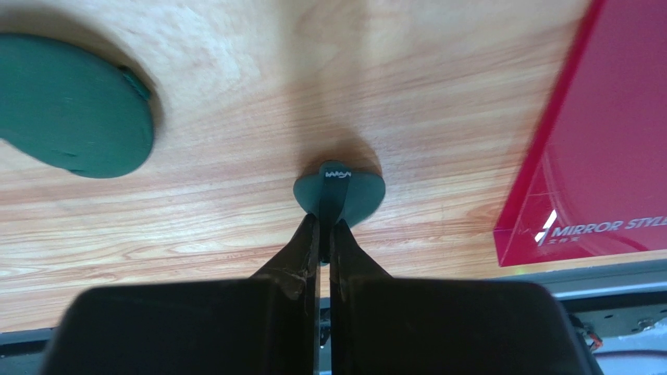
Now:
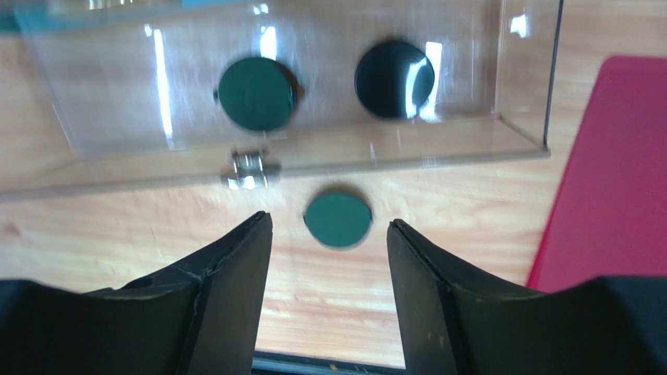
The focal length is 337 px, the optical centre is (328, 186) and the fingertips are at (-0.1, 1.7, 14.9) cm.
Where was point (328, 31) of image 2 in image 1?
out of view
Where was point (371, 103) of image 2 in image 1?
out of view
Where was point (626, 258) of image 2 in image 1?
out of view
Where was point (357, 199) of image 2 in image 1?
[76, 51]
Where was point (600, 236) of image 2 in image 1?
out of view
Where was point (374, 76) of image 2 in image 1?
out of view
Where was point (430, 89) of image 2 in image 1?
out of view
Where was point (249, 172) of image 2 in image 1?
out of view
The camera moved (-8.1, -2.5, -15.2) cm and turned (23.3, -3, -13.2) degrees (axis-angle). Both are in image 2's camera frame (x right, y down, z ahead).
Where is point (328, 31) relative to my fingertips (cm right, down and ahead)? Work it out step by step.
Same point in image 1: out of view, so can't triangulate
Depth: about 21.8 cm
Right of the camera = (x - centre x) * depth / focal length = (328 - 328) * 21.8 / 337 = 0.0 cm
Down from the camera = (y - centre y) * depth / focal length = (31 - 186) * 21.8 / 337 = -10.0 cm
Offset = (right, down, depth) - fingertips = (0.0, -10.0, 21.8) - (-0.1, 1.7, 14.9) = (0.1, -11.7, 6.9) cm
Between the fingers? no
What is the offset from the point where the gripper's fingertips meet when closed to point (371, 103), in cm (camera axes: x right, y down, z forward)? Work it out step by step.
Same point in image 1: out of view, so can't triangulate
Depth: about 19.4 cm
Right of the camera = (x - centre x) * depth / focal length = (371 - 328) * 19.4 / 337 = 2.5 cm
Down from the camera = (y - centre y) * depth / focal length = (103 - 186) * 19.4 / 337 = -4.8 cm
Offset = (right, down, depth) - fingertips = (2.5, -4.8, 19.4) - (-0.1, 1.7, 14.9) = (2.6, -6.5, 4.5) cm
Between the fingers? no
